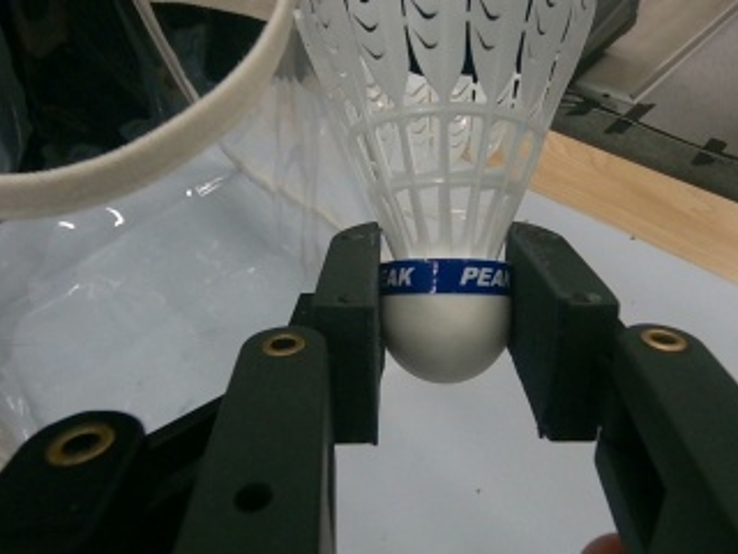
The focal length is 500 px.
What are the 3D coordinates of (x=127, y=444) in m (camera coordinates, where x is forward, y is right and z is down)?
(0.060, -0.028, 0.019)

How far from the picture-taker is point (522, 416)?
0.27 m

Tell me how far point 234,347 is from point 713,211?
0.37 m

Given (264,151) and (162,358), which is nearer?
(162,358)

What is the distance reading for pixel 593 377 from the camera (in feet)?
0.25

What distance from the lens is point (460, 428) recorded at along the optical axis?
268 mm

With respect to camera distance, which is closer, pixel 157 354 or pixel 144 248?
pixel 157 354

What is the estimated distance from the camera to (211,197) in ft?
1.38

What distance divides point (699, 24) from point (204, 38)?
2314 mm

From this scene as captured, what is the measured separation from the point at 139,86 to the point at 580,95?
169.7 centimetres

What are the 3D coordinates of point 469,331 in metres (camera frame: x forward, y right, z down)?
(0.091, 0.019, 0.010)

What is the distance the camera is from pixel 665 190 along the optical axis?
388 millimetres

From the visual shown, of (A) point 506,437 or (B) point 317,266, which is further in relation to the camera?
(B) point 317,266

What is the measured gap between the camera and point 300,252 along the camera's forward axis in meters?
0.37

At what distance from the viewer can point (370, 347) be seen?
7.7cm

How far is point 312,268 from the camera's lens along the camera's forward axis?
0.35m

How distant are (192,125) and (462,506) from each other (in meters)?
0.21

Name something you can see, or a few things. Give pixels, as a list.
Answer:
- plastic shuttlecock (448, 208)
